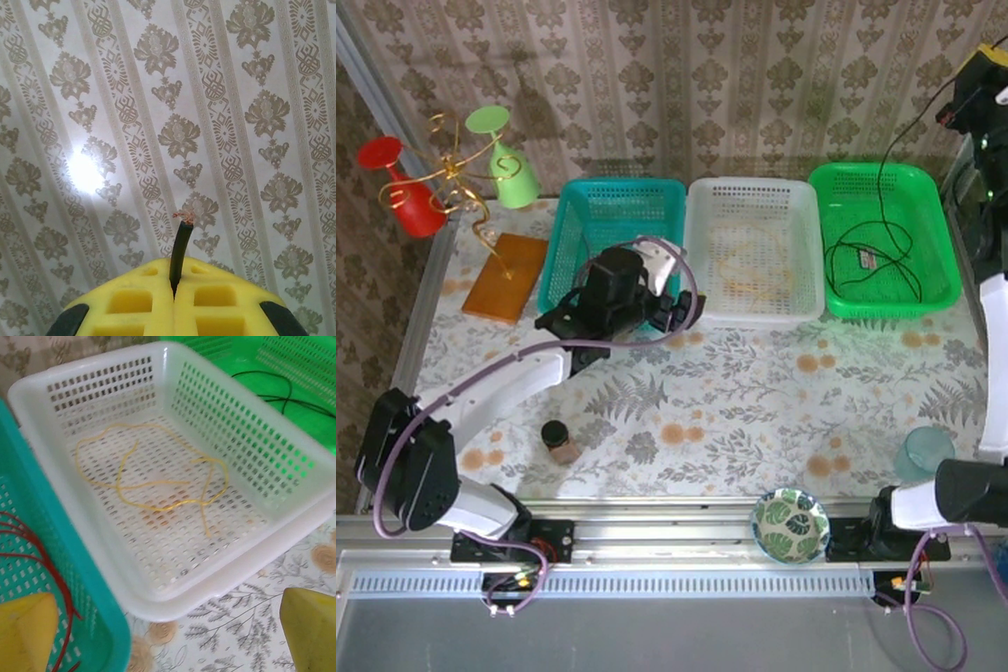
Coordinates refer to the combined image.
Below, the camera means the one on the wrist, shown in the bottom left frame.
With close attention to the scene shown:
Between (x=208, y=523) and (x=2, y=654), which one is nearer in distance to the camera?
(x=2, y=654)

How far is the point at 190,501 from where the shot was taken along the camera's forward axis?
343mm

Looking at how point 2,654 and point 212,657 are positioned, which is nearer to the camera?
point 2,654

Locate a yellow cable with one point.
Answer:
(146, 477)

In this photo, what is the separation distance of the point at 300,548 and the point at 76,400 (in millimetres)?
369

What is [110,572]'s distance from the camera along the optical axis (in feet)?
0.673

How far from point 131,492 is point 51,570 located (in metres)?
0.141

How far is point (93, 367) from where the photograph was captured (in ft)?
1.241

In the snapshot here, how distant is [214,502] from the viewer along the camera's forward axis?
1.218ft

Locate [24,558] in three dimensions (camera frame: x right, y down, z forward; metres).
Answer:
(-0.168, 0.063, 0.313)

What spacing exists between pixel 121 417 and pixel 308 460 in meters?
0.289

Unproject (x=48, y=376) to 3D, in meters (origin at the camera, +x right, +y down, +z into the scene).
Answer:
(-0.157, -0.168, 0.353)

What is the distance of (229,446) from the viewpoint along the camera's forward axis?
0.393m

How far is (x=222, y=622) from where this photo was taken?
11.40 inches

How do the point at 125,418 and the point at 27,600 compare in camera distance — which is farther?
the point at 125,418

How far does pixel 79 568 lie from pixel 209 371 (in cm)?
31.8

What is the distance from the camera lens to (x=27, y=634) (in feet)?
0.250

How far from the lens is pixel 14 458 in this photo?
29.5 centimetres
